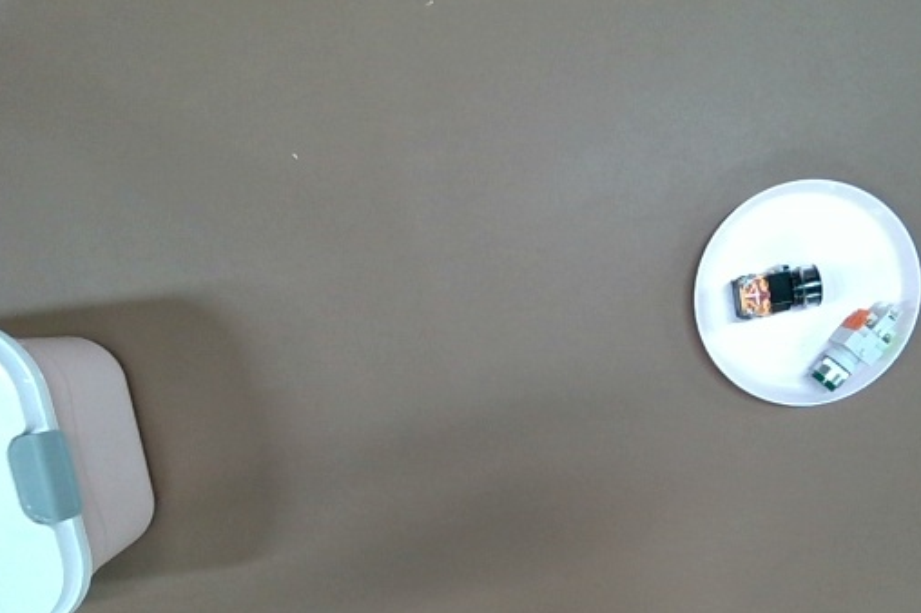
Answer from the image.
Would turning the camera right swing it away from or toward the white plate at (822, 222)?
toward

For a narrow frame that holds only half the photo, left or right, which half should go in so the white plate at (822, 222) is included?
right

